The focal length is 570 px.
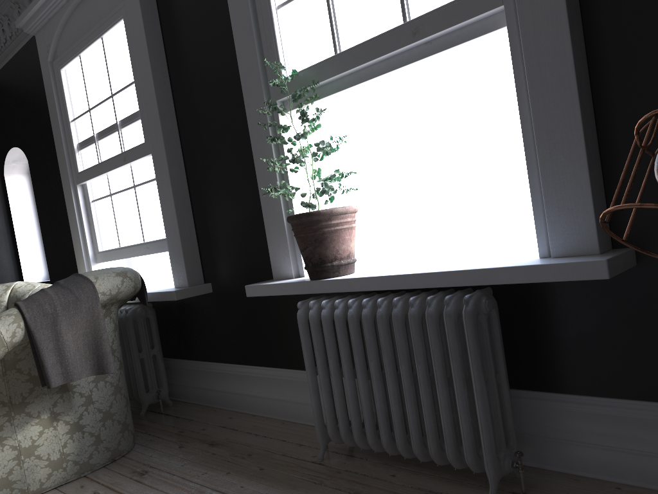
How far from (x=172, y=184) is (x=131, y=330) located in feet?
3.73

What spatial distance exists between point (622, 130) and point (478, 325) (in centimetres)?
89

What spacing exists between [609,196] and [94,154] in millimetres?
4102

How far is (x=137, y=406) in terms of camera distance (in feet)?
15.0

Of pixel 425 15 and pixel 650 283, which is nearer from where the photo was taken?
pixel 650 283

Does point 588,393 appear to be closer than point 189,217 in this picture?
Yes

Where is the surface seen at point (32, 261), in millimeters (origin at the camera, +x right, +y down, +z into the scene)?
(-3560, 37, 6840)

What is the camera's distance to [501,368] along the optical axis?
7.65 ft

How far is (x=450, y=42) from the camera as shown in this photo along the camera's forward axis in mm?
2431

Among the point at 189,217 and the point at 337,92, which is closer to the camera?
the point at 337,92

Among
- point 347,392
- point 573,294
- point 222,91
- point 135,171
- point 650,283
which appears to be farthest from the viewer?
point 135,171

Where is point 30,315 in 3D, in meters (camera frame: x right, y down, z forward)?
(-1.50, 0.29, 2.86)

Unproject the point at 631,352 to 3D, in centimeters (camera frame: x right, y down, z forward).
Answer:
(115, 36, 216)

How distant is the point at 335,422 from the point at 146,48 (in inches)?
111

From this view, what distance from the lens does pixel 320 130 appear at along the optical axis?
138 inches

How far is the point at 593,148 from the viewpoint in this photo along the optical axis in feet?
6.86

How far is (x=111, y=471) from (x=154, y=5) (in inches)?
121

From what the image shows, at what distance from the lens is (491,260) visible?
248 cm

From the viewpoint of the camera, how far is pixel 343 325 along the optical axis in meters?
2.69

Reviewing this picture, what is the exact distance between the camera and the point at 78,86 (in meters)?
4.85

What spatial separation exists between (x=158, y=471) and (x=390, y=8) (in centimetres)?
264

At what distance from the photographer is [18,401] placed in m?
2.99

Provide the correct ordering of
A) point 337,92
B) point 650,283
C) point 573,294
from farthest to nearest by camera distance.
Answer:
point 337,92 → point 573,294 → point 650,283
